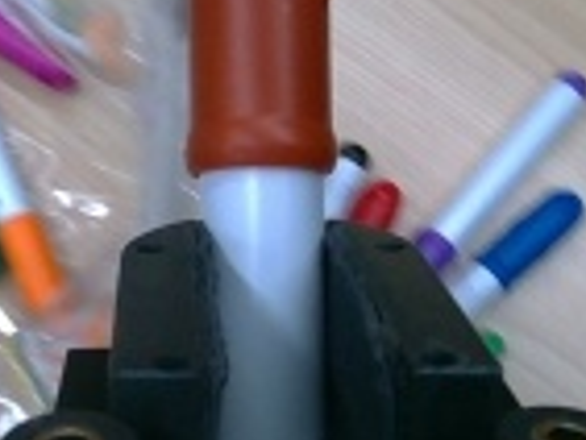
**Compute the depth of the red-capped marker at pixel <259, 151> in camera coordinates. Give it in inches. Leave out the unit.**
4.2

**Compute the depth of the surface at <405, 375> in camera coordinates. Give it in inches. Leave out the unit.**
3.1

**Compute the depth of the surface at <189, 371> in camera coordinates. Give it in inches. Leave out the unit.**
3.0

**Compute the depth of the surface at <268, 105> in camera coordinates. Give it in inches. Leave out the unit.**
4.3

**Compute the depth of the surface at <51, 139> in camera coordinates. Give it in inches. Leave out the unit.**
13.5

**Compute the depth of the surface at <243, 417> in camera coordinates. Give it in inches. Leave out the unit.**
4.0

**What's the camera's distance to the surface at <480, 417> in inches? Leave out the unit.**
3.1

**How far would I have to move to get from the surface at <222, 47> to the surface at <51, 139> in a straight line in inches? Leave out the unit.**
9.6

